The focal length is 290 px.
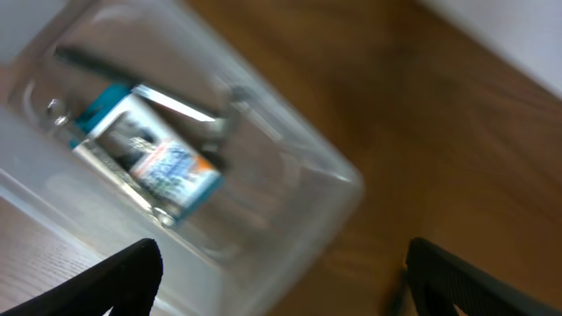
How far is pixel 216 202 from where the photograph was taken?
32.2 centimetres

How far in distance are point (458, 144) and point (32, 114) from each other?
1.610ft

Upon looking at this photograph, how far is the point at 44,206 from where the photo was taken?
0.29 meters

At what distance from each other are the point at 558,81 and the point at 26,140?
24.91 inches

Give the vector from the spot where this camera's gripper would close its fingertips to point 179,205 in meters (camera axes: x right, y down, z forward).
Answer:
(-0.101, 0.015, 0.196)

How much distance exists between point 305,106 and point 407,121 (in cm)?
13.2

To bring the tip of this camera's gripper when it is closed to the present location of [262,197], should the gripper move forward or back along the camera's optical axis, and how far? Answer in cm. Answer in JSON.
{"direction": "forward", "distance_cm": 23.5}

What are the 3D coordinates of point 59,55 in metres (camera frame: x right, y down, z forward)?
(-0.221, -0.102, 0.284)

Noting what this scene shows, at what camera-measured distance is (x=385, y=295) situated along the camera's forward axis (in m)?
0.36

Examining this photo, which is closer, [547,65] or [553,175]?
[547,65]

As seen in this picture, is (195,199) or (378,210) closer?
(195,199)

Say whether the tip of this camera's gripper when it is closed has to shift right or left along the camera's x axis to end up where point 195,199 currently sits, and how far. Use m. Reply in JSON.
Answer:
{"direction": "left", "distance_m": 0.085}

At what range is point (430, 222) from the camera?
369mm

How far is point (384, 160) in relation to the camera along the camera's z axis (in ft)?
1.16

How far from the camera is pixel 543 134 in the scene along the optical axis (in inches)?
15.37

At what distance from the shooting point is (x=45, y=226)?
293 mm

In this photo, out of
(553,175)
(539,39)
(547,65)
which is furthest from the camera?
(553,175)

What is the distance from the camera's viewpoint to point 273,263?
0.34 m

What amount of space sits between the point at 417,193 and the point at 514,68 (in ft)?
0.70

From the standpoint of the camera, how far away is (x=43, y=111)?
0.29 metres

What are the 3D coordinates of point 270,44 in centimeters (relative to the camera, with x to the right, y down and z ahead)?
(-0.9, -12.6, 32.0)

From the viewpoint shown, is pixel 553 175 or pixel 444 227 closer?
pixel 444 227

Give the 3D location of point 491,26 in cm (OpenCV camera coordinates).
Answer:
(25.9, -15.8, 34.3)

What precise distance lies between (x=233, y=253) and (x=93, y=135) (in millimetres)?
191

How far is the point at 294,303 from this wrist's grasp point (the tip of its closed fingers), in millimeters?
289

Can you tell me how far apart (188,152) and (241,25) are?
15.1 cm

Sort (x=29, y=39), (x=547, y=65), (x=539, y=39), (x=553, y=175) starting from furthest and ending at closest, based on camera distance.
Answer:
(x=553, y=175) → (x=547, y=65) → (x=539, y=39) → (x=29, y=39)
